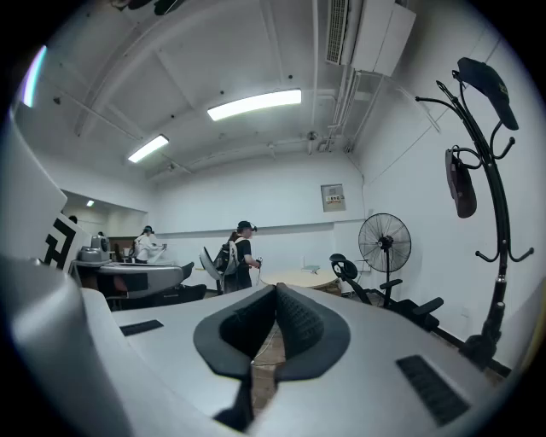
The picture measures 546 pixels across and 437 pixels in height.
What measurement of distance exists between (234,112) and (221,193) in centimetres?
179.0

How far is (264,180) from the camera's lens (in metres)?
2.807

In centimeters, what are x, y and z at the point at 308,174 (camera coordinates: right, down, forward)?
(73.1, -99.2, 270.4)

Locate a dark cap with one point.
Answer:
(485, 75)

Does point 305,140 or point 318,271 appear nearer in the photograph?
point 318,271

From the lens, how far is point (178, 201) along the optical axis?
3.085 meters

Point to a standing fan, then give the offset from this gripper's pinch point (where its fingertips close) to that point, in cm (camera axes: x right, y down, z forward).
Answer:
(384, 246), offset (151.1, 30.7, 135.6)

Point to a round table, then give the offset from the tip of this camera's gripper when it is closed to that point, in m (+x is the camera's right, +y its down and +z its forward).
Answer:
(302, 279), offset (0.308, 0.596, 1.225)

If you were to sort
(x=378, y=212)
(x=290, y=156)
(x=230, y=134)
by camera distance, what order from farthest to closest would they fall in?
(x=290, y=156)
(x=230, y=134)
(x=378, y=212)

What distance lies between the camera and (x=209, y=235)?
285.3 centimetres

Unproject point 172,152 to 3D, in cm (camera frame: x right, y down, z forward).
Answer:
(-254.6, -169.0, 254.0)

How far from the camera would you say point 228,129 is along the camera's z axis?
2251 millimetres

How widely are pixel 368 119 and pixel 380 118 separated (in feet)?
0.996

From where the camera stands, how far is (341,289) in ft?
7.185

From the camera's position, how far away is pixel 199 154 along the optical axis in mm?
2777

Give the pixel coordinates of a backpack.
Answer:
(223, 259)

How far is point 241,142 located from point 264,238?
86.71 inches

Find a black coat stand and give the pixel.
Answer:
[499,223]

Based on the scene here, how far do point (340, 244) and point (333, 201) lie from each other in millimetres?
876

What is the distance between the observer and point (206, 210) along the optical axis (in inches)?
114.27

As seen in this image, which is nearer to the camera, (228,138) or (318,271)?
(318,271)

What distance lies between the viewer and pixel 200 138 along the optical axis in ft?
7.732
